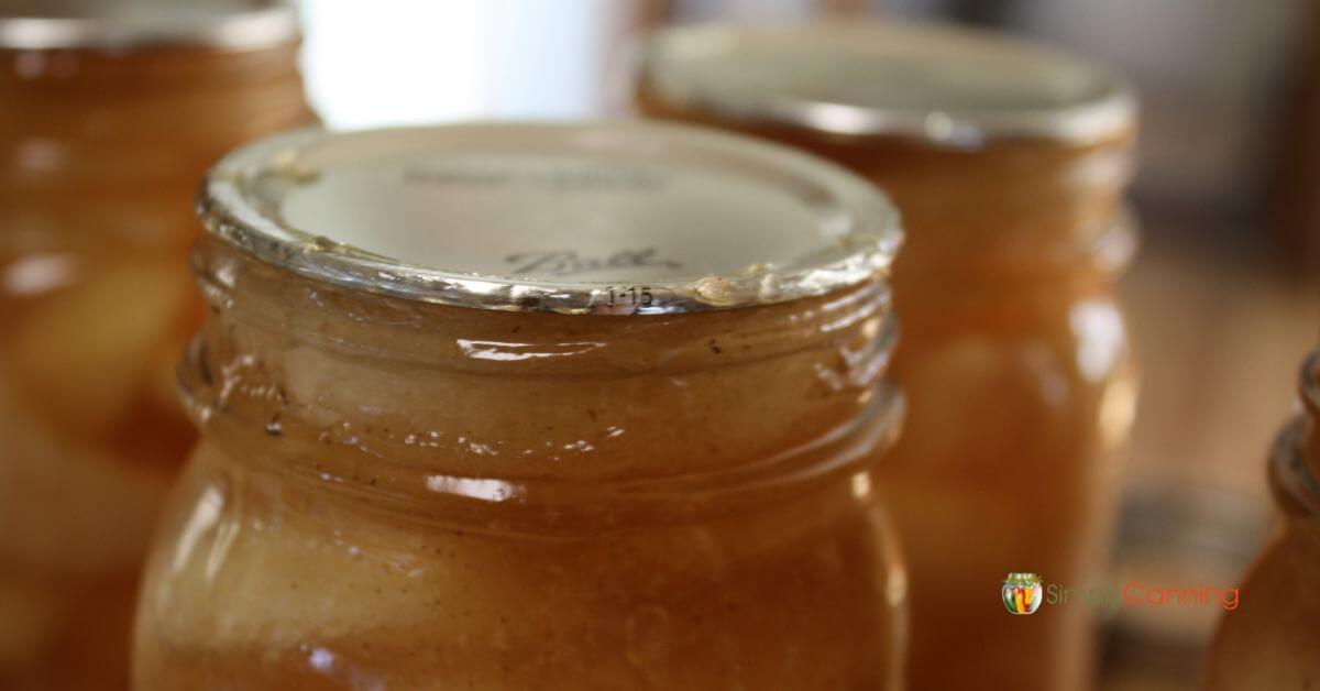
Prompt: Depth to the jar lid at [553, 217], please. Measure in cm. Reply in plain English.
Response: 27.5 centimetres or so.

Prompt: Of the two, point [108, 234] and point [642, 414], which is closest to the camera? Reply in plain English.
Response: Point [642, 414].

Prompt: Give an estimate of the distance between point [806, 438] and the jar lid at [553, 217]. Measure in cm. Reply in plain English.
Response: About 4.8 centimetres.

